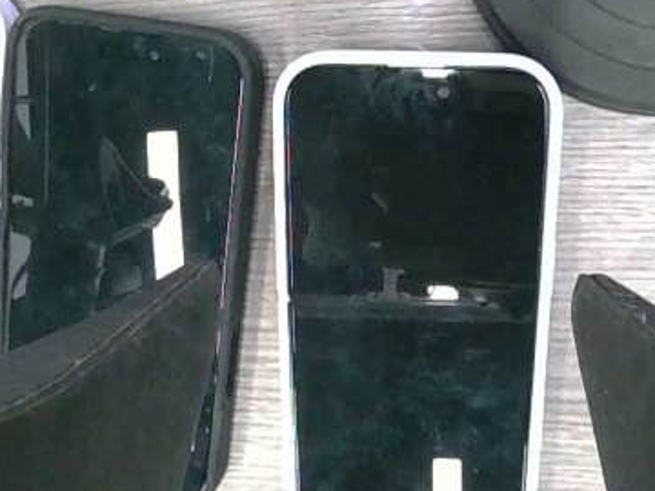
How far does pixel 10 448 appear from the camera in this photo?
0.08 m

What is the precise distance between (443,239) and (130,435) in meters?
0.10

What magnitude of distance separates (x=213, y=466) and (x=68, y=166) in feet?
0.33

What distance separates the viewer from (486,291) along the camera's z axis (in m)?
0.19

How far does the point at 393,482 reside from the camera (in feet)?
0.70

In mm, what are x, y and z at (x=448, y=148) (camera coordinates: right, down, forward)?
(32, -26, 186)

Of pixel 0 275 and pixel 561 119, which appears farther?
pixel 0 275

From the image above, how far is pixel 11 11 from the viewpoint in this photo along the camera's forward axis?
216 millimetres

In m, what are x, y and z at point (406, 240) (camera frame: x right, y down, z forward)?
(0.022, -0.001, 0.196)

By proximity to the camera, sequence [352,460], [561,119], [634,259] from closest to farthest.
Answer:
[561,119], [634,259], [352,460]

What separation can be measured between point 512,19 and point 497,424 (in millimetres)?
112

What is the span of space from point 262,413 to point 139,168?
8.5 centimetres

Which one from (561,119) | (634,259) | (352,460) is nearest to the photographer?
(561,119)

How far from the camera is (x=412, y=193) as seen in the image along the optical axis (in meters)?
0.19

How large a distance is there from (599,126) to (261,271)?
0.11 metres

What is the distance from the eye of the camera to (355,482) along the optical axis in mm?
217

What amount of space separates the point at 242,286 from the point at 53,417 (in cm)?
12.7

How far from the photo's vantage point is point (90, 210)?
0.21 metres

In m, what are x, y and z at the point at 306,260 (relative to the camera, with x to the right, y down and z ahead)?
(-0.005, 0.004, 0.203)

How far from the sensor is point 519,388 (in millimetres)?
197

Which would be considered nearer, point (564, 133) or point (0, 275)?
point (564, 133)

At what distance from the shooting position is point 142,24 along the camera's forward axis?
20.0 centimetres

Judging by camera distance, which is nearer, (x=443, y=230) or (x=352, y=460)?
(x=443, y=230)
